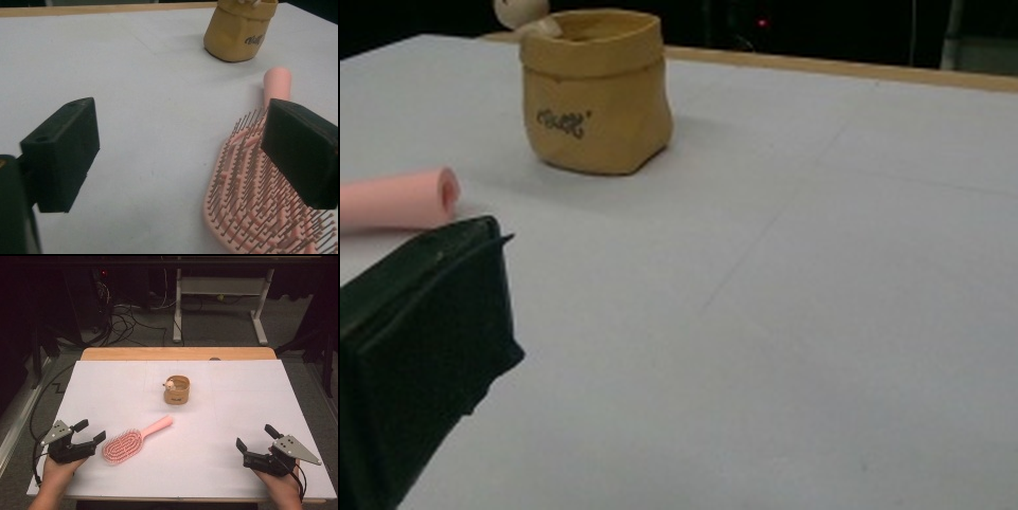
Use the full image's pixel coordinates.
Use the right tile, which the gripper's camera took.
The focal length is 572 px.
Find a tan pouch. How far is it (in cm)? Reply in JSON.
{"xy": [593, 93], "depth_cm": 29.4}
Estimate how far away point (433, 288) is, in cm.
7.1
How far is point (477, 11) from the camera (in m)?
1.442
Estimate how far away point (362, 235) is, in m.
0.281
